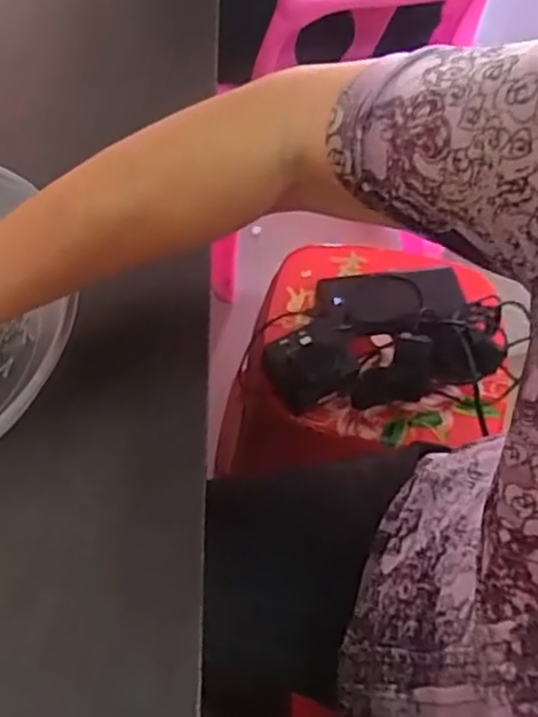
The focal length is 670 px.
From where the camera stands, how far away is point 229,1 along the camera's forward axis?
88.1 centimetres

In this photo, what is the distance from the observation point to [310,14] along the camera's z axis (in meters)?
0.829

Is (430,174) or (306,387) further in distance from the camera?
(306,387)

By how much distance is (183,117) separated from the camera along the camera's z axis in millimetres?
322

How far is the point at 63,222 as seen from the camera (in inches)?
12.17

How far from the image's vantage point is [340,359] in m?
0.704

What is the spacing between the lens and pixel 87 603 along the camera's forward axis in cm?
31.1

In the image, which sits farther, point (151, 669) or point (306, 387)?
point (306, 387)

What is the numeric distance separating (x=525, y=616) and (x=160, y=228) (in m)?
0.224

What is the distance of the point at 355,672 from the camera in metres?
0.428

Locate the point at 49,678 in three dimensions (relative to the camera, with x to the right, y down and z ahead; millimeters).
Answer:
(-98, 141, 292)

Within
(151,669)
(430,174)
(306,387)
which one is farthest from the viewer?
(306,387)

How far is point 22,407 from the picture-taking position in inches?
13.01

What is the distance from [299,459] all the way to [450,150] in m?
0.543

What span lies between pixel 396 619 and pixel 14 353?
0.257 m

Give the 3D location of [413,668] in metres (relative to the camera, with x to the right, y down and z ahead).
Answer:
(0.069, 0.154, 0.363)

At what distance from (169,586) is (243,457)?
0.443m

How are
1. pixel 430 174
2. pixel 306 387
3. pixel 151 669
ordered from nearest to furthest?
pixel 430 174 < pixel 151 669 < pixel 306 387

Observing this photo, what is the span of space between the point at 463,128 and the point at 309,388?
0.441m

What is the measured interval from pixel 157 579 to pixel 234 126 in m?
0.222

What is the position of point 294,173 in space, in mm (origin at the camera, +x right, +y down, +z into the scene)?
(11, -90, 322)

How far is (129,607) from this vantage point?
315 millimetres
